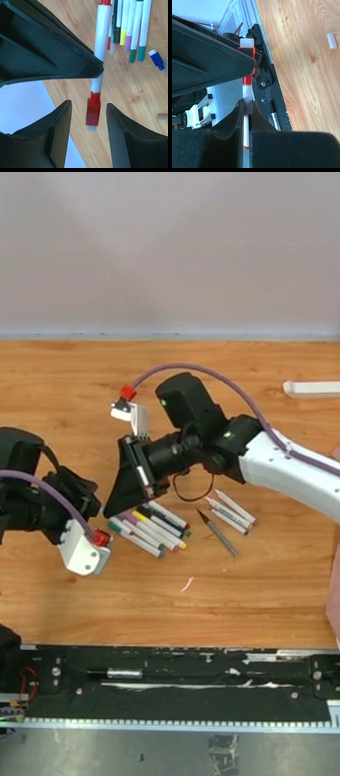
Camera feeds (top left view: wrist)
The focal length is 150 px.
How close are the fingertips to the pen @ x=102, y=31, distance-wise? Give it in centimeters. Roughly is fine. Spell it out.
Answer: seven centimetres
